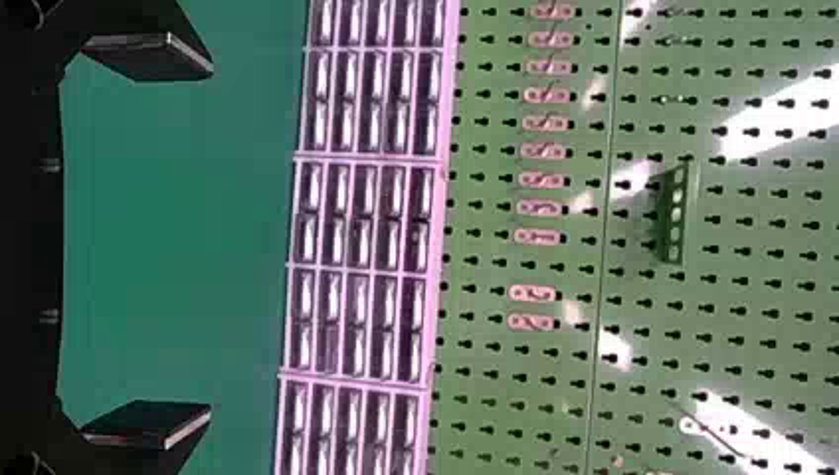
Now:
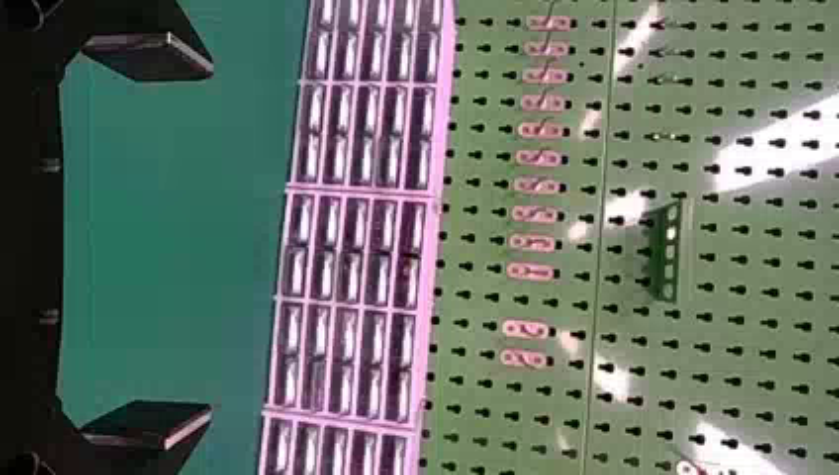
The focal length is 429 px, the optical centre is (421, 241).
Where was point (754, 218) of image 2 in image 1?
[761, 180]
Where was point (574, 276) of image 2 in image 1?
[581, 240]
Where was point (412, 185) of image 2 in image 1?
[420, 150]
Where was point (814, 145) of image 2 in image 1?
[823, 104]
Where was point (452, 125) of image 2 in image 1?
[457, 92]
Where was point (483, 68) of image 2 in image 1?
[489, 32]
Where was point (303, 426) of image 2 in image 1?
[319, 387]
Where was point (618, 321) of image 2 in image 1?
[623, 284]
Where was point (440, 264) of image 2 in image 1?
[447, 230]
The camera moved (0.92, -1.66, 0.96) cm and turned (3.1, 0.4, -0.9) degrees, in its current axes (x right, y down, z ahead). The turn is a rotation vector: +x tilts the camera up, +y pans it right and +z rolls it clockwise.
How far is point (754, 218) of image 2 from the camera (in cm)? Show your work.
In image 1: (761, 180)
Lens distortion: small
Without the rotation = (761, 180) rotated by (-3.1, -0.4, 0.9) degrees = (755, 209)
Parallax in y = 209 − 218 = -9 px, too small to triangulate
Depth by eye ≈ 69.7 cm
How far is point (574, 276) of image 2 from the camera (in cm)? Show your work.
In image 1: (581, 240)
Lens distortion: small
Without the rotation = (581, 240) rotated by (-3.1, -0.4, 0.9) degrees = (578, 266)
Parallax in y = 266 − 276 = -10 px
Pixels from centre = 266 − 241 = 25 px
Depth = (focal length × move down − pixels from centre × move ahead) / parallax = (429 × (-1.66) − 25 × 0.96) / (-10) = (-712.14 − 24) / (-10) = -736.14 / (-10) = 73.6 cm
